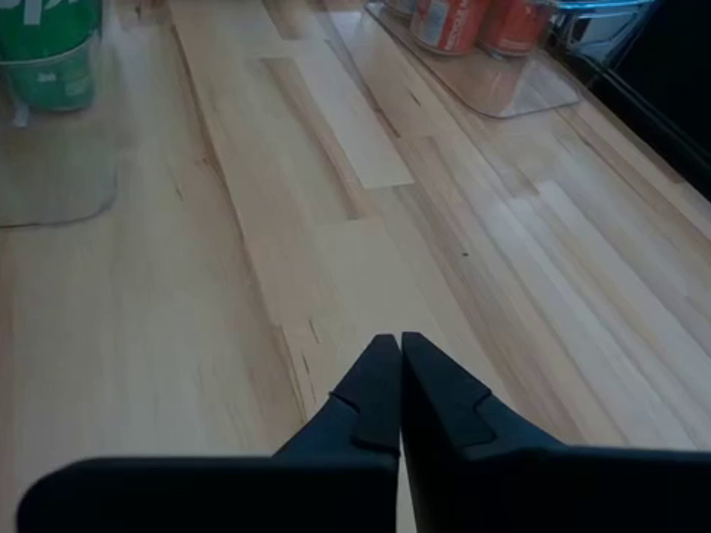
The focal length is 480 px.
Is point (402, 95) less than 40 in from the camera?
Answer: Yes.
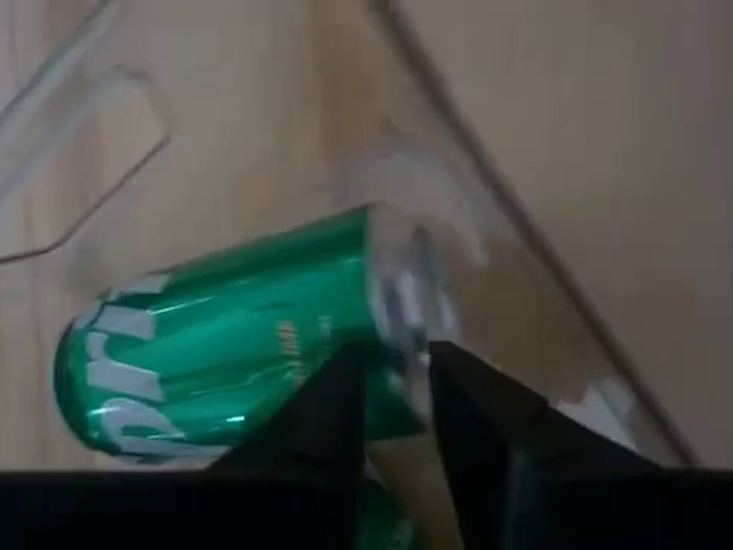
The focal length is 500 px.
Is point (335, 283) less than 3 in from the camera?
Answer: No.
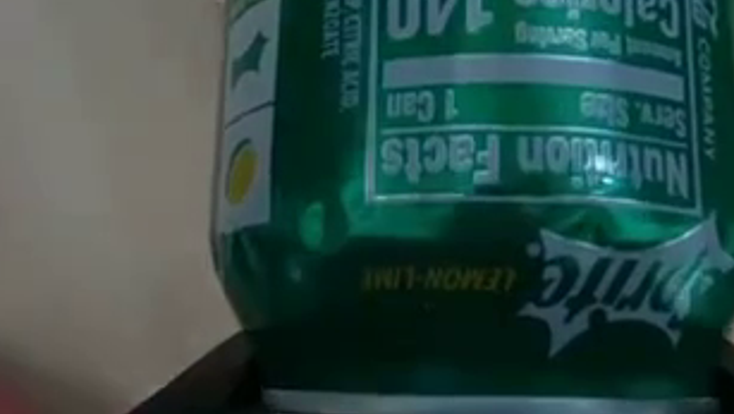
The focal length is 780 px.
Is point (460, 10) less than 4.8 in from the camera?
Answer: Yes.
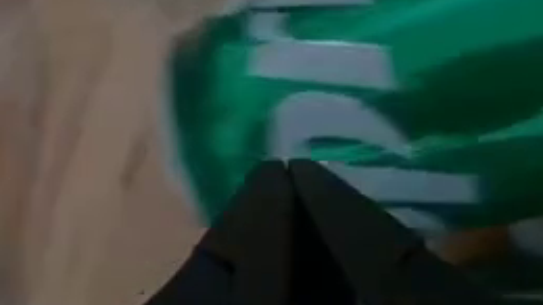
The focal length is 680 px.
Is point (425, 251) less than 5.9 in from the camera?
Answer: Yes.
